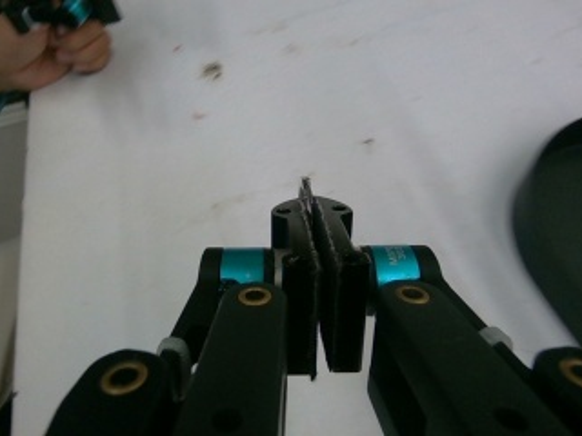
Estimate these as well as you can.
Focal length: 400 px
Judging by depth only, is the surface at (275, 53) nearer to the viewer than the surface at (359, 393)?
No.
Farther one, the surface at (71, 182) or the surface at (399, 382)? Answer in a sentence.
Of the surface at (71, 182) and the surface at (399, 382), the camera is farther from the surface at (71, 182).
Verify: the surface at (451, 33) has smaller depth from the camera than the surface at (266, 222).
No.
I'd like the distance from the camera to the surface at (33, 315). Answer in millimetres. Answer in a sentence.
The estimated depth of the surface at (33, 315) from the camera is 238 millimetres.
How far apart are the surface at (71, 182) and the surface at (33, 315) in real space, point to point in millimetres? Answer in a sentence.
The surface at (71, 182) and the surface at (33, 315) sit about 104 millimetres from each other.
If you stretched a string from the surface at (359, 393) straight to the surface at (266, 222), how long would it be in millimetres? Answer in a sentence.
The real-world distance between the surface at (359, 393) and the surface at (266, 222) is approximately 116 millimetres.
